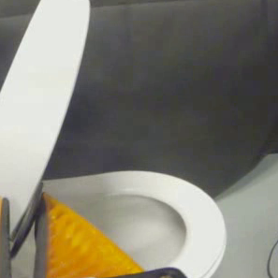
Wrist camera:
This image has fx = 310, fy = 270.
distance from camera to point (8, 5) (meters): 0.57
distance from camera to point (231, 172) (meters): 0.94
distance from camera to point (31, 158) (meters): 0.13
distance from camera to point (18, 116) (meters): 0.12
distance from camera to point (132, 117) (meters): 0.76
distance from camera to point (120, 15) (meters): 0.63
